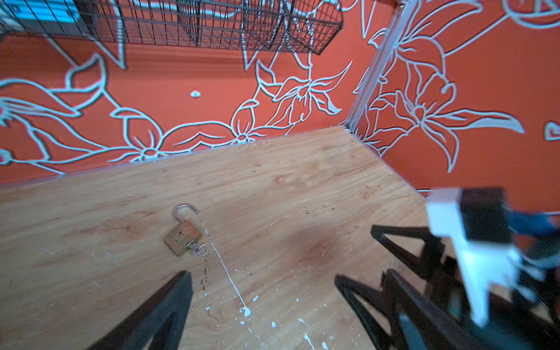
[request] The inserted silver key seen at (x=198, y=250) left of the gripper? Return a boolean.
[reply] true
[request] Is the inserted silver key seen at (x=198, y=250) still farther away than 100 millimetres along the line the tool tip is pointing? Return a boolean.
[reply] true
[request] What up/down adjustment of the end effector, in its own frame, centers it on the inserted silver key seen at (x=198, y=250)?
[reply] down: 188 millimetres
